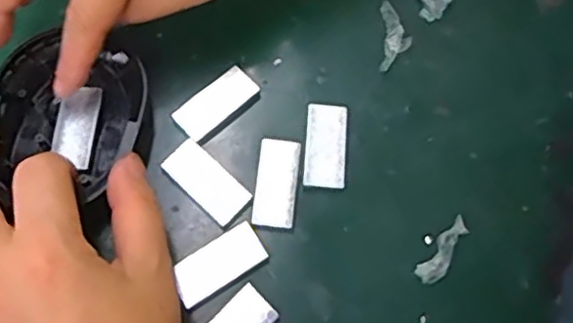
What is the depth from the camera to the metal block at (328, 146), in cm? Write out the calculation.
Opposite edges: (329, 104), (324, 188)
True size parallel to the image plane: about 4.1 cm
Size in the image = sqrt((329 - 324)^2 + (188 - 104)^2) = 84 px
Focal length: about 660 px
Distance = focal length * true size / size in the image = 660 * 4.1 / 84 = 32.2 cm
